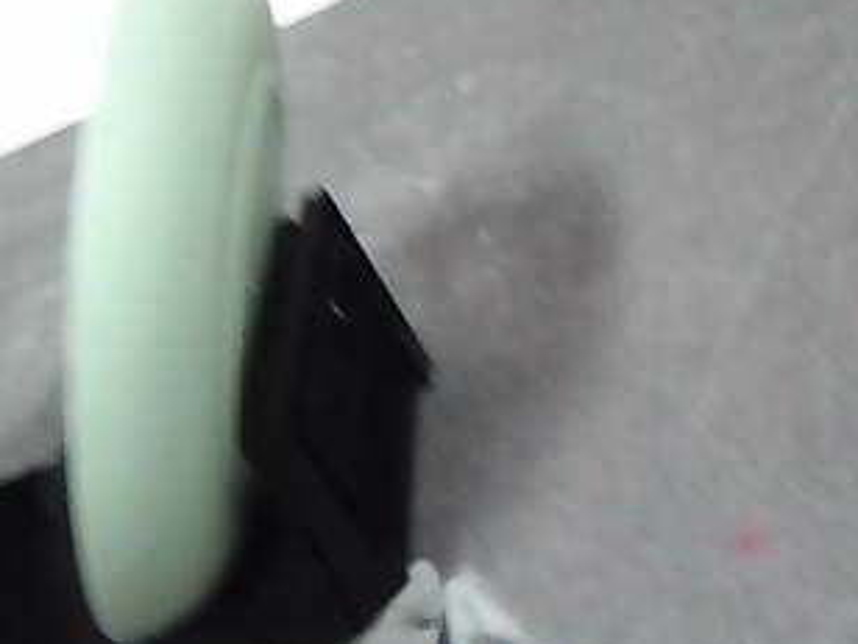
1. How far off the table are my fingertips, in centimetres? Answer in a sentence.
I'd estimate 14.9 centimeters.
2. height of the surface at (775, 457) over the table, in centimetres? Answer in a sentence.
It's 0.0 centimeters up.
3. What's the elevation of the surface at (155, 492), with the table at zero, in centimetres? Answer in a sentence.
It's 9.6 centimeters up.
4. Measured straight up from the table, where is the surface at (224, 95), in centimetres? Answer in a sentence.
It's 14.8 centimeters up.
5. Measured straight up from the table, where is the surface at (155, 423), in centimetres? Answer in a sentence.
Its height is 11.1 centimeters.
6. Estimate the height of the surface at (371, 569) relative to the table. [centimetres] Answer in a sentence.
It's 2.3 centimeters up.
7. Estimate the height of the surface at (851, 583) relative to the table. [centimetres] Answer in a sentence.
It's 0.0 centimeters up.
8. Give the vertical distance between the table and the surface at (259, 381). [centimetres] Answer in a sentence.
Its height is 8.5 centimeters.
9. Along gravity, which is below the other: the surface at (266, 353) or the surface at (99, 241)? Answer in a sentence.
The surface at (266, 353) is lower.
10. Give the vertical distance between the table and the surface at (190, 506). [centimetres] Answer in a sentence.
Its height is 8.3 centimeters.
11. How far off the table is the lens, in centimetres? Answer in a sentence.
The camera is at 24.2 centimeters.
